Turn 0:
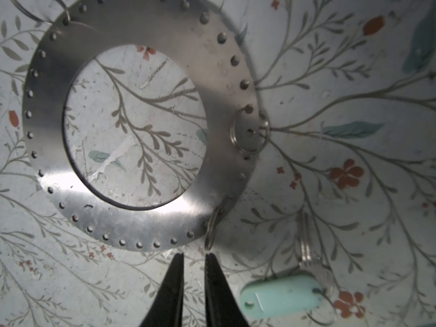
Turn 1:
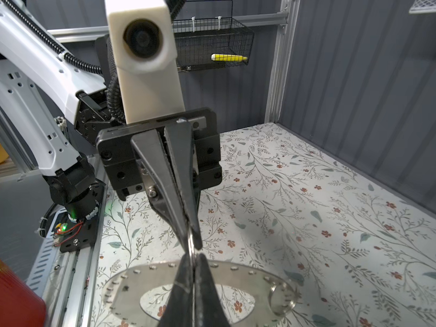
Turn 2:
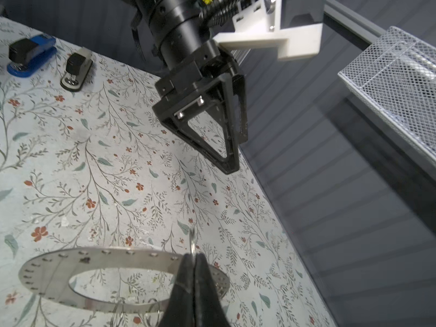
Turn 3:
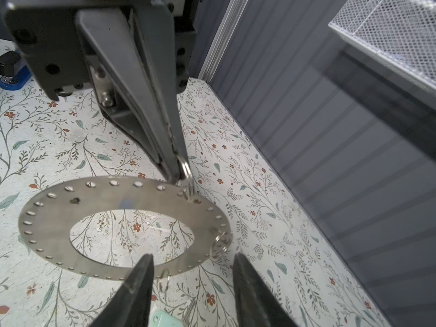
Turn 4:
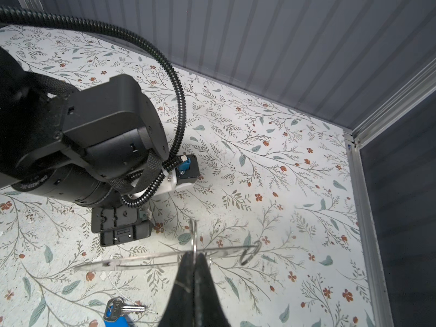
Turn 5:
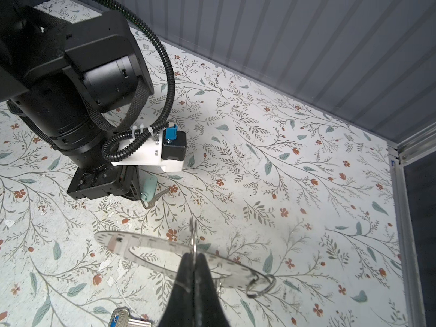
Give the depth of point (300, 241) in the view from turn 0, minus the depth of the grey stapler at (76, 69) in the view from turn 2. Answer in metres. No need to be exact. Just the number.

-0.26

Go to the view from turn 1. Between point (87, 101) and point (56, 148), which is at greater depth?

point (56, 148)

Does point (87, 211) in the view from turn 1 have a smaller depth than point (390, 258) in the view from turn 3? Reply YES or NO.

YES.

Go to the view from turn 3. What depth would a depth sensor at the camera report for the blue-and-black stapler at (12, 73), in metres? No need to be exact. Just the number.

0.32

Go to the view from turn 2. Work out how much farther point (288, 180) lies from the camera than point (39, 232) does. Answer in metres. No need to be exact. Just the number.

0.43

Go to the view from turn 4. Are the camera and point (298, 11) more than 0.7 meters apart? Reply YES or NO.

NO.

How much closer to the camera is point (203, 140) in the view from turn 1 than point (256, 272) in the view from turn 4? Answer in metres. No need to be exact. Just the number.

0.15

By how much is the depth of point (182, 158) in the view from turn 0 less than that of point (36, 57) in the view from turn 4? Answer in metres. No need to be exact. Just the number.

0.36

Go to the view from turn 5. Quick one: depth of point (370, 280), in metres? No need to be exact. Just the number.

0.34

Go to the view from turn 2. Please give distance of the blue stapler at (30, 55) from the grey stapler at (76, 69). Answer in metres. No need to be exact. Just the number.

0.08

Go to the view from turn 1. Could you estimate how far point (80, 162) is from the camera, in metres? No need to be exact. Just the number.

0.37

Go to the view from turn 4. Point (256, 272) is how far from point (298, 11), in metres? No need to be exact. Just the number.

0.54

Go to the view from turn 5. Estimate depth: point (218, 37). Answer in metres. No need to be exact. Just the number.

0.54

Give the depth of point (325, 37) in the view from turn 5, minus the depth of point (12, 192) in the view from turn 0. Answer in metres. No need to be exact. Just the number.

0.35

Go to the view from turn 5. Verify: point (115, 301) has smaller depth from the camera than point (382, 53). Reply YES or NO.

YES.

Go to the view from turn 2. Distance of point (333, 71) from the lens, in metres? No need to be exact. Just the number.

0.57

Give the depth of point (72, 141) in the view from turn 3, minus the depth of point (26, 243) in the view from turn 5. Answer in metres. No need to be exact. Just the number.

0.10

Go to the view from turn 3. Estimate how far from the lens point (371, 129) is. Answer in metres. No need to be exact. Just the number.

0.49

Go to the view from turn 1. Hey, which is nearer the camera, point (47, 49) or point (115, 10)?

point (115, 10)

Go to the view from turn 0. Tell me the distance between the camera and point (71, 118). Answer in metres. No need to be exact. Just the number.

0.10

